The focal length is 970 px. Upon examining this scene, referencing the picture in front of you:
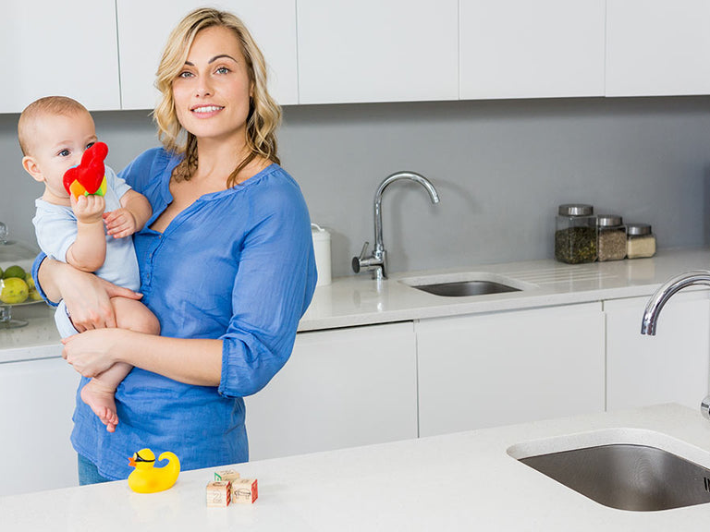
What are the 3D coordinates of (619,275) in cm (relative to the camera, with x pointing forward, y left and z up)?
(321, -87, -3)

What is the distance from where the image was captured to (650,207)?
375 cm

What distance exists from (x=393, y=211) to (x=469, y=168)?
1.08 ft

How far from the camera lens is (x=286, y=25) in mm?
2803

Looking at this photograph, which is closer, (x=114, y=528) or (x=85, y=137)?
(x=114, y=528)

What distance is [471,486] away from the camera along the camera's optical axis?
150 centimetres

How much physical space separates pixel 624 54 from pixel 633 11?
0.14 metres

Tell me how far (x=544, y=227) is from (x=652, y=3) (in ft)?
2.85

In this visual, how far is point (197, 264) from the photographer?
1732mm

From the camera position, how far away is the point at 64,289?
5.84ft

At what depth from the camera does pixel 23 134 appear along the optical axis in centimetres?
178

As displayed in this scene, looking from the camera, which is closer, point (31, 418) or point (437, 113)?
point (31, 418)

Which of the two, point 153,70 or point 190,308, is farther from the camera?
point 153,70

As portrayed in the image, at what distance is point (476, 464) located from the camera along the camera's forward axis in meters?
1.59

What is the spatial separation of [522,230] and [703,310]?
727 millimetres

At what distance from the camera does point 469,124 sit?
343cm

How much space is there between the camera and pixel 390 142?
3330mm

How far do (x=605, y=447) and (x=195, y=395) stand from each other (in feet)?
2.43

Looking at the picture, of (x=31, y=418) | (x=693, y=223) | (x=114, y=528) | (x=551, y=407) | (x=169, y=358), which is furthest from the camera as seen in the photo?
(x=693, y=223)

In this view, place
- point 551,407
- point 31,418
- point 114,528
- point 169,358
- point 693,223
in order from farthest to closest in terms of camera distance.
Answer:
point 693,223
point 551,407
point 31,418
point 169,358
point 114,528

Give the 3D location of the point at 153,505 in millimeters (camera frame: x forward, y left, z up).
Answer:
(1432, 296, -354)

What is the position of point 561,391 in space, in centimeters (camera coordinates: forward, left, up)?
(298, -63, -38)

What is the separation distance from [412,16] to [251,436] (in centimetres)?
133
